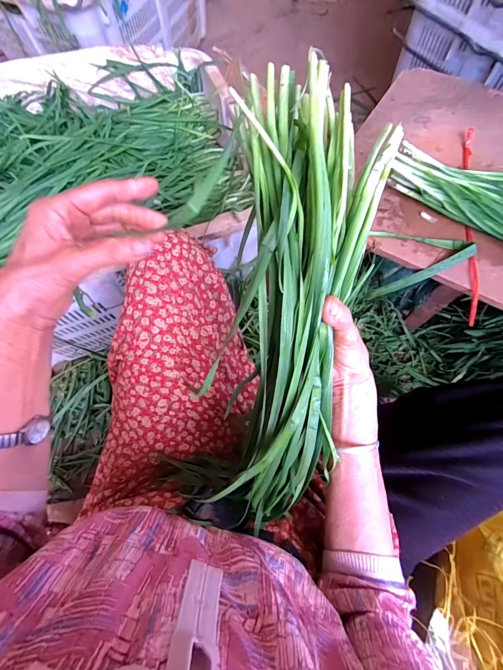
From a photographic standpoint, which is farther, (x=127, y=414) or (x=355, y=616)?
(x=127, y=414)

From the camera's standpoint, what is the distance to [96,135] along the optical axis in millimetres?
635

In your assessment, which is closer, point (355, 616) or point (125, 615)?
point (125, 615)

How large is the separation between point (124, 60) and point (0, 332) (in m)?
0.691

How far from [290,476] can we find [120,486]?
9.58 inches

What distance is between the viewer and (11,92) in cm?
62.5

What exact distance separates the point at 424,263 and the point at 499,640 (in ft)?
1.451

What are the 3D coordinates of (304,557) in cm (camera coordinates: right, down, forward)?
(5.7, 23.9, 34.0)

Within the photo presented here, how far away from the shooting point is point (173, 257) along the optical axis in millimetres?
414

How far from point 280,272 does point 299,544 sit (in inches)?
11.93

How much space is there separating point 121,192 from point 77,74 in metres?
0.617

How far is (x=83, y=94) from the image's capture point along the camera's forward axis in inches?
26.11

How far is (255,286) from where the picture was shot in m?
0.260

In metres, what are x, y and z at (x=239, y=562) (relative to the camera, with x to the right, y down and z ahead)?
(-0.010, 0.178, 0.248)

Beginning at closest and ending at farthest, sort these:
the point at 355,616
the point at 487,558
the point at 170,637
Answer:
the point at 170,637 → the point at 355,616 → the point at 487,558

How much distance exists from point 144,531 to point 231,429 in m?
0.211

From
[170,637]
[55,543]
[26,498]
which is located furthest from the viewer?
[26,498]

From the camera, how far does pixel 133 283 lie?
0.416 meters

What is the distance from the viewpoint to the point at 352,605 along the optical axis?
27.6cm

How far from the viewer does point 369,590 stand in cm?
28.3

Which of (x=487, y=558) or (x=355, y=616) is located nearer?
(x=355, y=616)

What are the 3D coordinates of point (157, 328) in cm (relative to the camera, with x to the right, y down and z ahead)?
(-12.2, -0.9, 41.1)

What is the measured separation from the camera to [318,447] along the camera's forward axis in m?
0.322
